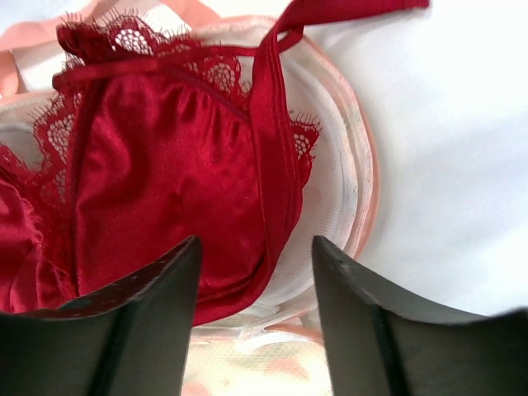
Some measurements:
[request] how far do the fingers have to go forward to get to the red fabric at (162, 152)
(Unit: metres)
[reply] About 0.052 m.
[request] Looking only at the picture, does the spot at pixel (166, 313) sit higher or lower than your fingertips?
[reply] Lower.
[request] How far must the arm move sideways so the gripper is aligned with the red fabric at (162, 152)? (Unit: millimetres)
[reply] Left by 51 mm.
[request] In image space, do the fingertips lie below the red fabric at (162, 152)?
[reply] Yes.
